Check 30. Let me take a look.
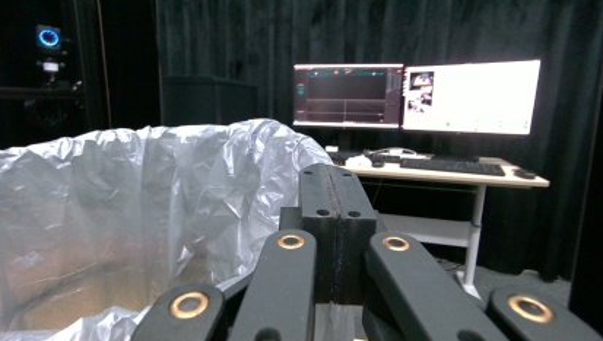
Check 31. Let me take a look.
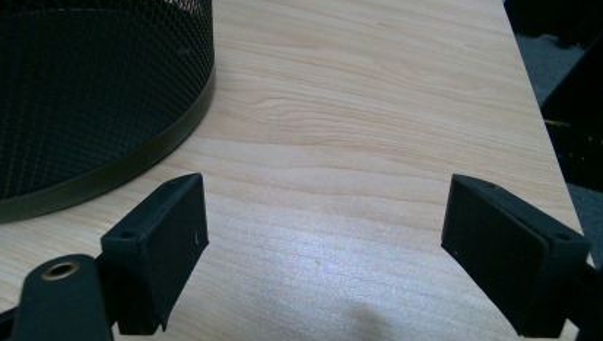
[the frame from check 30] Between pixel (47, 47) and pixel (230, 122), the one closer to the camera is pixel (47, 47).
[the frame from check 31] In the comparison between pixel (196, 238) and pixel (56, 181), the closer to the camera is pixel (196, 238).
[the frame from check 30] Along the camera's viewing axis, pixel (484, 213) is 191 cm out.
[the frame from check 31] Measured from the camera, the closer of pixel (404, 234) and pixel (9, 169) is pixel (9, 169).
